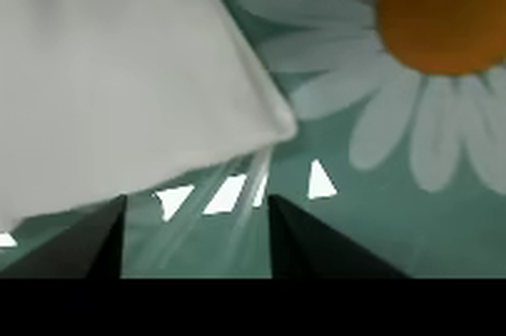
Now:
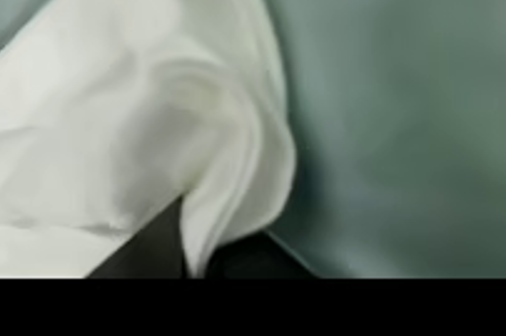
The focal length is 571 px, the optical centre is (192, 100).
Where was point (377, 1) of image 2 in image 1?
out of view
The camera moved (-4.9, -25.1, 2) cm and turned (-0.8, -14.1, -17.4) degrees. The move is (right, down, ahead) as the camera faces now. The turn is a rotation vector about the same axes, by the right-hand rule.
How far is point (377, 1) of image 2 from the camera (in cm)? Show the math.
Match in image 1: out of view, so can't triangulate
Depth ≈ 10.9 cm
